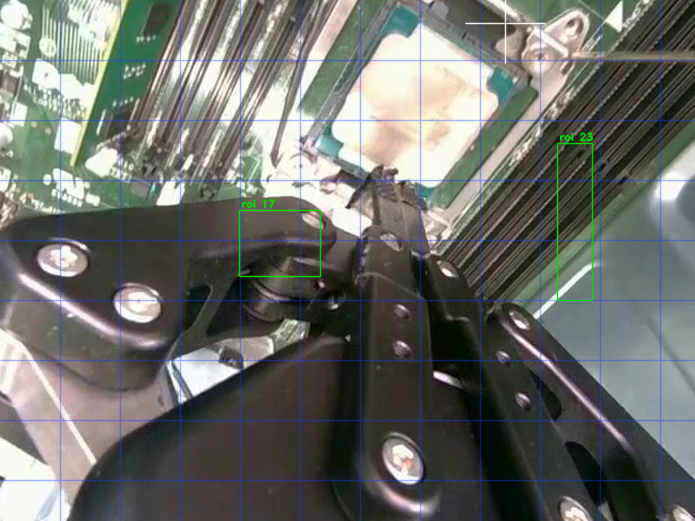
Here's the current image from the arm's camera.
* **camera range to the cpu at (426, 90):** 15.9 cm.
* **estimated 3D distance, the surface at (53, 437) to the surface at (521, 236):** 17.2 cm.
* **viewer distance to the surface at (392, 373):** 7.7 cm.
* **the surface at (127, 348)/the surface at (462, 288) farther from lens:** The surface at (462, 288).
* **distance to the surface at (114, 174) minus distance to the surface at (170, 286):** 11.1 cm.
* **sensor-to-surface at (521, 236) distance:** 19.9 cm.
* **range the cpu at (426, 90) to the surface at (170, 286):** 11.2 cm.
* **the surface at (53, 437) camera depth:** 6.4 cm.
